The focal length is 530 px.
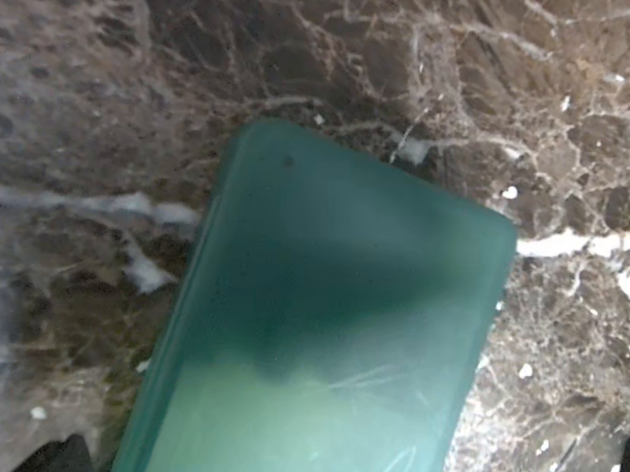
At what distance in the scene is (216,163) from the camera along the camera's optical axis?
0.13m

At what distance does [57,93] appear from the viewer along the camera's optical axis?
11.3 centimetres

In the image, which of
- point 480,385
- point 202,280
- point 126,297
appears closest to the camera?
point 202,280

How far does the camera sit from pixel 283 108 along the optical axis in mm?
127

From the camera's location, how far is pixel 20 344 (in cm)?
12.2

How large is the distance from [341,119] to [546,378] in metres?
0.10

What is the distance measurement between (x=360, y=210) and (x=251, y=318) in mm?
29

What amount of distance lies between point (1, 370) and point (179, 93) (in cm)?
6.6

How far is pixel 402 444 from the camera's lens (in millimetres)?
123

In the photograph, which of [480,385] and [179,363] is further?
[480,385]

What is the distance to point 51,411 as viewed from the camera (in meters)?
0.13

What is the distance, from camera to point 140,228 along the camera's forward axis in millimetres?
124

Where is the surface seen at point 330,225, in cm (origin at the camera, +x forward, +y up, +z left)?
(10.8, 0.2, -0.4)

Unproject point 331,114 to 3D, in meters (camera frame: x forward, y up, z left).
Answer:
(0.131, 0.029, -0.004)

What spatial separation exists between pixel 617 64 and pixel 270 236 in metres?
0.12

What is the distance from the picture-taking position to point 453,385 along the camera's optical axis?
124 millimetres

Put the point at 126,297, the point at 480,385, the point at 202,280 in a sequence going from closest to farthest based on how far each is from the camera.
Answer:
the point at 202,280, the point at 126,297, the point at 480,385

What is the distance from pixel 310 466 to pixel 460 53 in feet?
0.33

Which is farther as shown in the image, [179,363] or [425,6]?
[425,6]

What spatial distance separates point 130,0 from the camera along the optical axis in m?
0.11

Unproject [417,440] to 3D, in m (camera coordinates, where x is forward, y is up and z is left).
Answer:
(0.124, -0.042, -0.024)

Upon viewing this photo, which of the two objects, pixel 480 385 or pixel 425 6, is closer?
pixel 425 6
